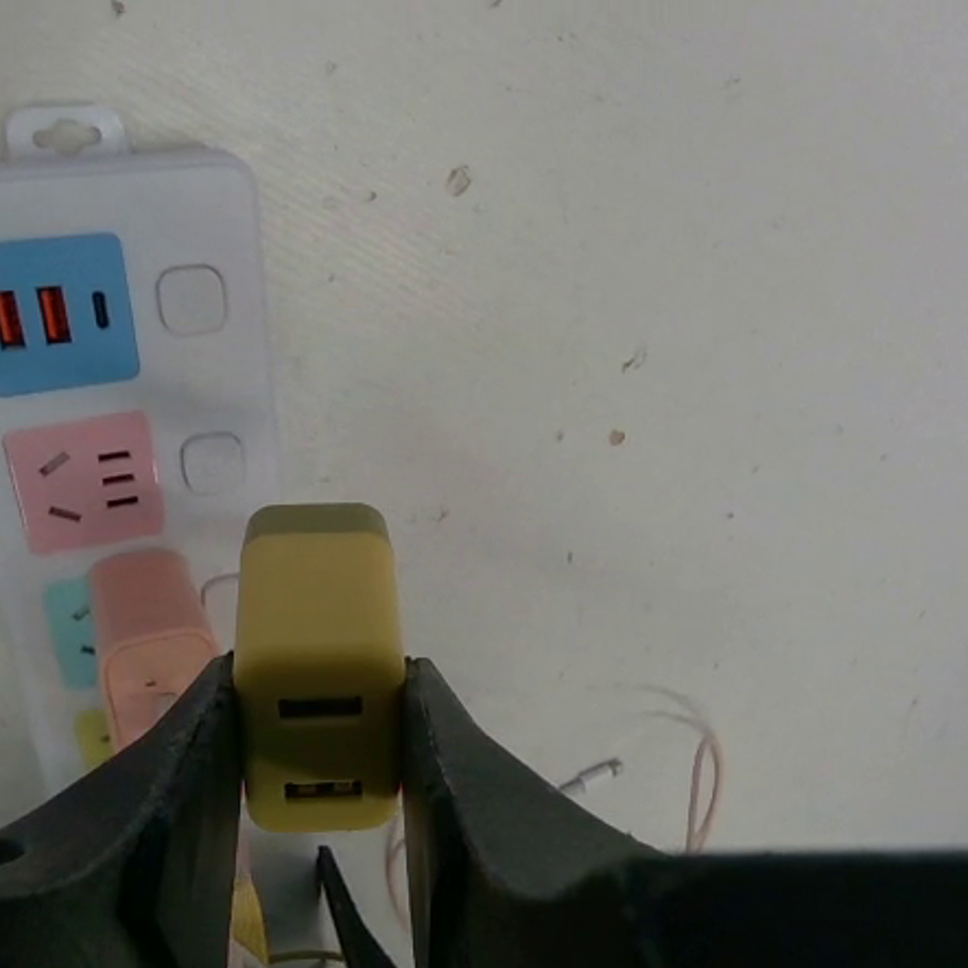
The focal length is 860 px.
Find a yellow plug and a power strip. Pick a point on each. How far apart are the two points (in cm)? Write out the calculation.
Yellow plug: pixel (315, 665), depth ≈ 13.0 cm
Power strip: pixel (88, 282), depth ≈ 21.9 cm
Offset across the image ≈ 10.6 cm
Depth offset = 21.9 - 13.0 = 8.9 cm
Total distance = √(offset across the image² + depth offset²) = √(10.6² + 8.9²) = 13.8 cm
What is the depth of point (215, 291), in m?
0.232
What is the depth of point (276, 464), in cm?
25.9
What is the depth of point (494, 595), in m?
0.311
